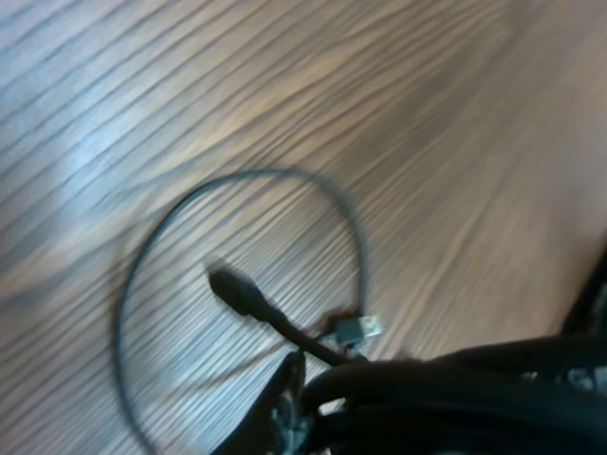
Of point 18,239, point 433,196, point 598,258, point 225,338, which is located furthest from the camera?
point 598,258

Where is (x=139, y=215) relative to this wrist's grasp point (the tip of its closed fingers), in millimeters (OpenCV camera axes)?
(-74, -39, 84)

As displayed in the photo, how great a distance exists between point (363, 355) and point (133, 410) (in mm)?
135

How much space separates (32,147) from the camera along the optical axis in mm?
156

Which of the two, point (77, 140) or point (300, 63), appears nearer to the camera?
point (77, 140)

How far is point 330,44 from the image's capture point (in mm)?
224

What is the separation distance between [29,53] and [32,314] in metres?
0.096

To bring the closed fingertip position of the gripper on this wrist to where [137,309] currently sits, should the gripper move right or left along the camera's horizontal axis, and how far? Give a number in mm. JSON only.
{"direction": "left", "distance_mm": 77}

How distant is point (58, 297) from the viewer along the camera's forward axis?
6.50 inches

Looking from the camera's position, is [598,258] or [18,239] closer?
[18,239]

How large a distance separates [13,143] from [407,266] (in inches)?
8.66

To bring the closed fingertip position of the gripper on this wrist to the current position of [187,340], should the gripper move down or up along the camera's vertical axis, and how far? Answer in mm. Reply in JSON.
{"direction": "down", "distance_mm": 19}

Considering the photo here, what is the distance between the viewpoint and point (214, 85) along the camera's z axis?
0.191m

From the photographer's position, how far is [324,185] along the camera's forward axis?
0.757 feet

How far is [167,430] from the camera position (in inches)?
7.63

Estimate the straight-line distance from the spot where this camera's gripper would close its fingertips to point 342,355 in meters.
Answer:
0.159

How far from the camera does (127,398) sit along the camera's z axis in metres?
0.183

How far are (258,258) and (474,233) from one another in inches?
7.40

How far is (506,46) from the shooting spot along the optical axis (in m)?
0.316

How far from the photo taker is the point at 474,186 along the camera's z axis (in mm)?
309

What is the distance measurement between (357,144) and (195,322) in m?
0.132

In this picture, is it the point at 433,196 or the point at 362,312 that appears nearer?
the point at 362,312

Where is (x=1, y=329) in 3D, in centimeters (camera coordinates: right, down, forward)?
(-11.0, 3.7, 15.6)

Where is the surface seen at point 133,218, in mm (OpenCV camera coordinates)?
(-71, -4, 177)

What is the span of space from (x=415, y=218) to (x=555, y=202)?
0.669 feet

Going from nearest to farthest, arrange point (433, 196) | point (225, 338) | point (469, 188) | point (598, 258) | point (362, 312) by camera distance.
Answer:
1. point (225, 338)
2. point (362, 312)
3. point (433, 196)
4. point (469, 188)
5. point (598, 258)

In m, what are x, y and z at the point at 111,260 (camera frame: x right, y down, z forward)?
(-0.079, 0.014, 0.174)
